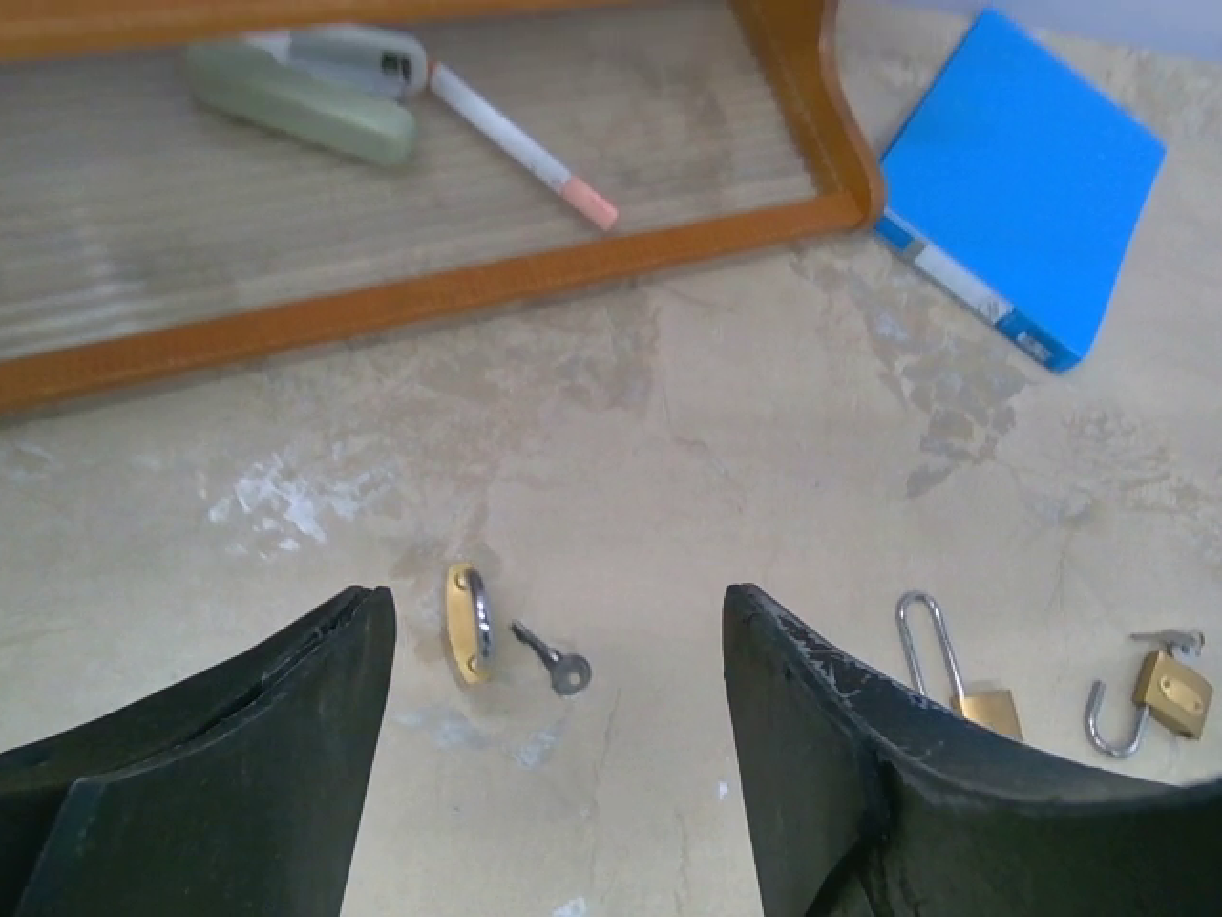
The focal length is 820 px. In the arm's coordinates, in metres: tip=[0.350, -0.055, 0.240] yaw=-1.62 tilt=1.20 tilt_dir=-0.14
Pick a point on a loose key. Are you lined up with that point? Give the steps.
Loose key: at (554, 665)
Spot straight below the gripper: (458, 704)
Offset right in the picture ≈ 0.042 m
Offset up in the picture ≈ 0.017 m
Picture right, in the arm's axes = (cos(yaw), sin(yaw)) = (cos(-1.62), sin(-1.62)) = (-0.049, -0.999)
Picture up, in the arm's axes = (-sin(yaw), cos(yaw)) = (0.999, -0.049)
Move = offset right × picture right + offset up × picture up = 0.042 × (-0.049, -0.999) + 0.017 × (0.999, -0.049) = (0.015, -0.043) m
Goal = tip + move = (0.350, -0.055) + (0.015, -0.043) = (0.365, -0.098) m
Length of the move = √(0.015² + (-0.043)²) = 0.046 m
Lined up (within 0.02 m)? 0.046 ≥ 0.02, so no
